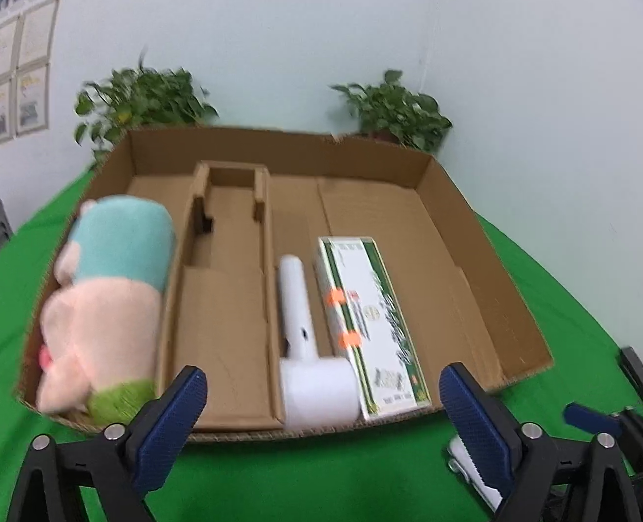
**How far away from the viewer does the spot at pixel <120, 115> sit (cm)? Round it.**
79

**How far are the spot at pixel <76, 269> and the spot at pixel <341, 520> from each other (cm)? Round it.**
30

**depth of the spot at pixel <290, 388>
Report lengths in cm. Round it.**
22

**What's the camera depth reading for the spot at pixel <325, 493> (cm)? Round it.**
20

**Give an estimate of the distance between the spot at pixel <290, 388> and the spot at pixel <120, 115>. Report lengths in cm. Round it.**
108

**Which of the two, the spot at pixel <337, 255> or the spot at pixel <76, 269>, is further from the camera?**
spot at pixel <337, 255>

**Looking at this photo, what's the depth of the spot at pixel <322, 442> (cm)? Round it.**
23

